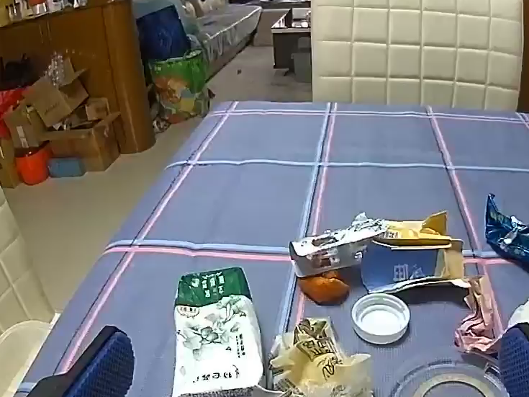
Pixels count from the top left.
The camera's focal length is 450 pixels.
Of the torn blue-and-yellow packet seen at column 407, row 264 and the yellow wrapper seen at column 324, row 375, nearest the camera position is the yellow wrapper.
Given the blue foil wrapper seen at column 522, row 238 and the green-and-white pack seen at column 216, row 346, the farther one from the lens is the blue foil wrapper.
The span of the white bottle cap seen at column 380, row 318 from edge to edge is 1.6 inches.
